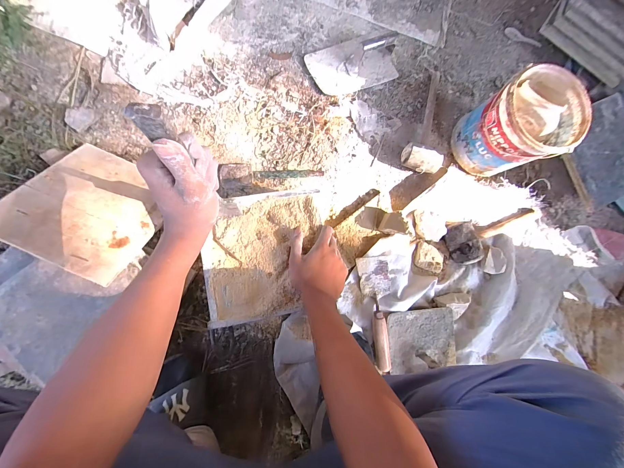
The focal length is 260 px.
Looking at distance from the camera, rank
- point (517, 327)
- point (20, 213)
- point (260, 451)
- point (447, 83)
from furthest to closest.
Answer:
point (447, 83) → point (517, 327) → point (260, 451) → point (20, 213)

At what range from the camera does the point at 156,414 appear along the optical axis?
506mm

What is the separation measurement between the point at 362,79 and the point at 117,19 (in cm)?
60.7

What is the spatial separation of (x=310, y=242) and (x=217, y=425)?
0.449m

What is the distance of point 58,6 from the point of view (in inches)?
24.47

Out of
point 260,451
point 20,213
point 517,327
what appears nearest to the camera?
point 20,213

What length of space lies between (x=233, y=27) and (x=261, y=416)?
3.075ft

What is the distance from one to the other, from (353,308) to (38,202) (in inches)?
26.21

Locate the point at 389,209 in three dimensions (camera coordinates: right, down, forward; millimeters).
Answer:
(188, -59, 639)

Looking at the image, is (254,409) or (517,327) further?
(517,327)

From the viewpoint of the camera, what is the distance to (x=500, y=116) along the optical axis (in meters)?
0.545

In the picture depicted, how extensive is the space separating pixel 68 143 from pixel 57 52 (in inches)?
8.61

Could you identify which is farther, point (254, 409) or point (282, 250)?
point (254, 409)

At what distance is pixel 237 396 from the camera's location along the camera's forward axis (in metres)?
0.579

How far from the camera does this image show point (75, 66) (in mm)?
604

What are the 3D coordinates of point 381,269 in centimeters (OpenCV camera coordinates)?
(15.6, 8.0, 59.8)

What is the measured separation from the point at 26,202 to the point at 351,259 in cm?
64.0

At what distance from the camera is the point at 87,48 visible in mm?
611

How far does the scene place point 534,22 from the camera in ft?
2.492

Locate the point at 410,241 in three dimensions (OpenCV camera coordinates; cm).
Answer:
(25.2, 1.9, 67.6)

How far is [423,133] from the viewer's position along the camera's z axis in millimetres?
687

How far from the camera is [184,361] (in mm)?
567

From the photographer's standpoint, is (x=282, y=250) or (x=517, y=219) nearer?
(x=282, y=250)
